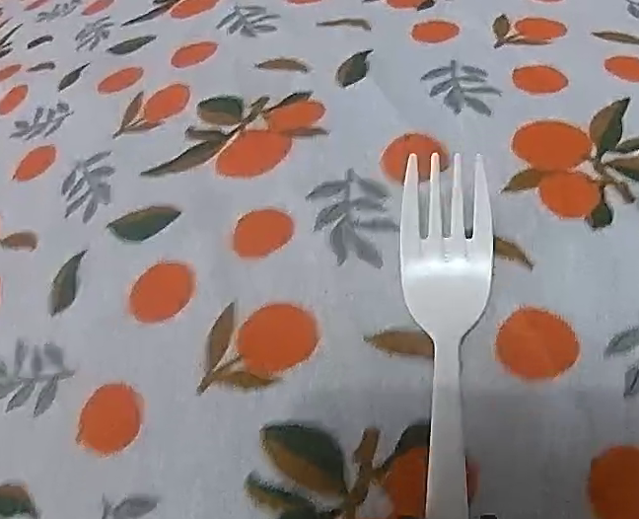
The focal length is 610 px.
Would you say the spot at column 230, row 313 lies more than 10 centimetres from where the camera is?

Yes.

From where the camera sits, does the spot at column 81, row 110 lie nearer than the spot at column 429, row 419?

No.

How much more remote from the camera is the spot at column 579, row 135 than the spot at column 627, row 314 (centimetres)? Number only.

4.3

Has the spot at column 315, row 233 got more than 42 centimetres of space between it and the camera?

No.

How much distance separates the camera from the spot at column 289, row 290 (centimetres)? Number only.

16.9

